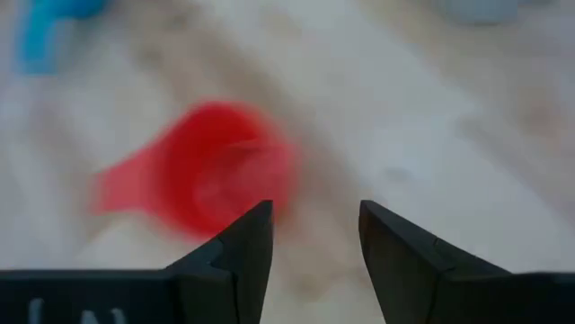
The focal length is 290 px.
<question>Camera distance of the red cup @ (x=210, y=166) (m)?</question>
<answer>About 0.213m from the camera.</answer>
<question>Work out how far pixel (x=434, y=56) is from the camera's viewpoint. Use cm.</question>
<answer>Roughly 21.4cm from the viewpoint.</answer>
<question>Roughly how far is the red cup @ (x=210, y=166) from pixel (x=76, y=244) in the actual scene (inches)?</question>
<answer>~6.1in</answer>
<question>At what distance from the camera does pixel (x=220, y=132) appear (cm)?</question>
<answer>I'd say 20.6cm.</answer>
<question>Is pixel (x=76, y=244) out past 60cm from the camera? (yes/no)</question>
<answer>no</answer>
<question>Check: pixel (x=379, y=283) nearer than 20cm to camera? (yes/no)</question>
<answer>yes</answer>
